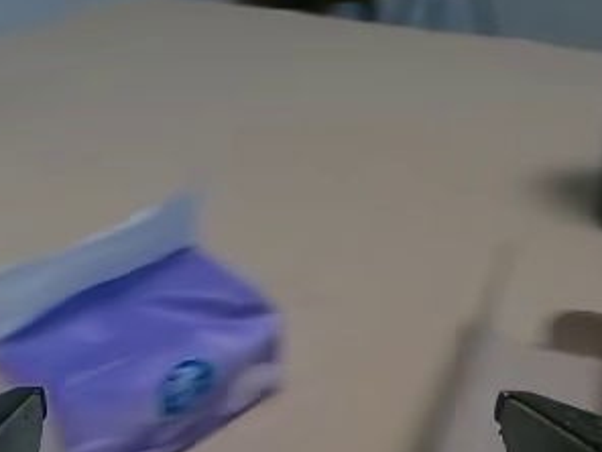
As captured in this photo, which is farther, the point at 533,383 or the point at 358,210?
the point at 358,210

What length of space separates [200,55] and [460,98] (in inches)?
12.67

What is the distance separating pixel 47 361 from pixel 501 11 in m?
1.94

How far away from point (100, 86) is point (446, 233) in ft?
1.54

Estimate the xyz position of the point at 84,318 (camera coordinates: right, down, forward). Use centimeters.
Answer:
(-8.8, 3.8, 31.9)

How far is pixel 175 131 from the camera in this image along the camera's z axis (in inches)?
27.83

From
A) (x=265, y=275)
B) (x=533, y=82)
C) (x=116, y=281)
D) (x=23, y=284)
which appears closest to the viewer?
(x=23, y=284)

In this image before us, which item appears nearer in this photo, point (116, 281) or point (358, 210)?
point (116, 281)

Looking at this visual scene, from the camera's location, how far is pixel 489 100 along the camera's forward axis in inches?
28.94

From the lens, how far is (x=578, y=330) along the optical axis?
1.268 feet

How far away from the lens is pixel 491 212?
1.766ft

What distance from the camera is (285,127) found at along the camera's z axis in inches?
27.48

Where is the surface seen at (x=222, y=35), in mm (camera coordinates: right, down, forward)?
(-97, -230, 1009)

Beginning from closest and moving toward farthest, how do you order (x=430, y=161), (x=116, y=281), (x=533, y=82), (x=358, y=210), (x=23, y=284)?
(x=23, y=284), (x=116, y=281), (x=358, y=210), (x=430, y=161), (x=533, y=82)

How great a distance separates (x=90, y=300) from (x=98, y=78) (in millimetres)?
596

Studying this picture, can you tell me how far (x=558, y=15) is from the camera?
1984 mm

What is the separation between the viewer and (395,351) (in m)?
0.40

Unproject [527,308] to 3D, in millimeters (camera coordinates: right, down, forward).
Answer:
(118, 44, 433)

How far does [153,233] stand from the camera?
0.33 meters

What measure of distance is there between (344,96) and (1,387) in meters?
0.53

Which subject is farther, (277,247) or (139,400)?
(277,247)

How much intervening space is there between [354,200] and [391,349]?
0.18 metres

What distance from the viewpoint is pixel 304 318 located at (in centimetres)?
43.0
